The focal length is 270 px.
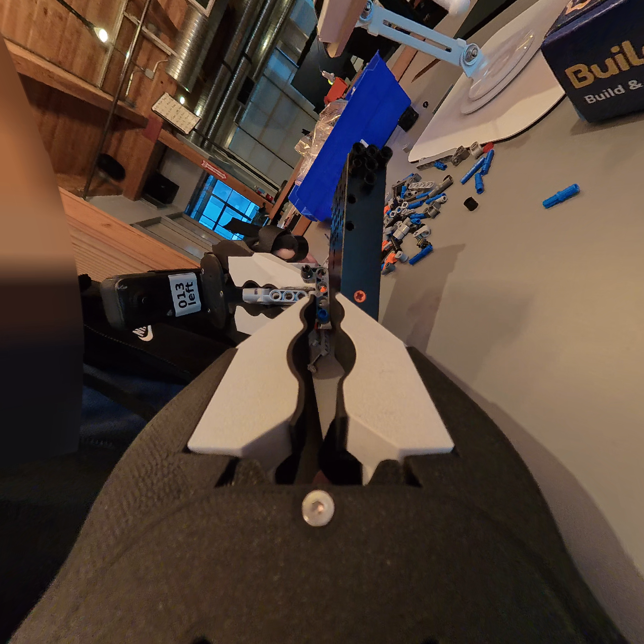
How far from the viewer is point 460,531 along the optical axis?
1.84 inches

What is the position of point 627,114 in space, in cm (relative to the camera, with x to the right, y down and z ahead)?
(16.4, -11.2, 14.5)

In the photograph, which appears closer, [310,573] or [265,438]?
[310,573]

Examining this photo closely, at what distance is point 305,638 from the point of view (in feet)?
0.12

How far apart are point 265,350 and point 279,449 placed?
0.03m

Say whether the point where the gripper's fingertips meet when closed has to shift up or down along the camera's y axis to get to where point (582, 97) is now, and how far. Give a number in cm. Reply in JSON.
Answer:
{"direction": "up", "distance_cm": 10.7}

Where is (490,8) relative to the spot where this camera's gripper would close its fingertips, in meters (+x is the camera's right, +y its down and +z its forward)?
(0.248, -0.446, 0.246)

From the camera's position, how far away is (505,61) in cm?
26.2

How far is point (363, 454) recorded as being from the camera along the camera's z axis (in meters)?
0.07

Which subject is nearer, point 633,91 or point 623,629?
point 623,629

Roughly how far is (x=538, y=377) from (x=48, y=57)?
4.88 metres

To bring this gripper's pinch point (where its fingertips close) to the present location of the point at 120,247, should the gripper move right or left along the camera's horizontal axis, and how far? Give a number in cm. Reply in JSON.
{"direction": "left", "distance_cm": 54.7}

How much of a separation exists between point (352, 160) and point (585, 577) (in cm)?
19.8

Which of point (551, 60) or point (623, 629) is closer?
point (623, 629)

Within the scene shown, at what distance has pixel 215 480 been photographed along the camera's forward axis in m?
0.06

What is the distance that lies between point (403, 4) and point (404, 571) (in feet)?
4.28

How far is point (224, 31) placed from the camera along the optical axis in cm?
429.7

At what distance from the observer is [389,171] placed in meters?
0.44

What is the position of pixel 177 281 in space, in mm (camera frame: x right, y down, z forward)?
(-135, -38, 254)

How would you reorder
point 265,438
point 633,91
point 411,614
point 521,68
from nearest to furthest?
point 411,614 < point 265,438 < point 633,91 < point 521,68

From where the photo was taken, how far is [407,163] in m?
0.39

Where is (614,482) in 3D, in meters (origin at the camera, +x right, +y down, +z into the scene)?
(0.097, 0.053, 0.090)

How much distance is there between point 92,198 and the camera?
4000 mm

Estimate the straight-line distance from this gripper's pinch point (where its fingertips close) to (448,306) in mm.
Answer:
96

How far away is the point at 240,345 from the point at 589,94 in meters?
0.22

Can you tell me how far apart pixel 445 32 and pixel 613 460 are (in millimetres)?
814

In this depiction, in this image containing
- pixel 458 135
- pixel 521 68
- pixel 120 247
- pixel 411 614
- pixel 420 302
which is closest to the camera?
pixel 411 614
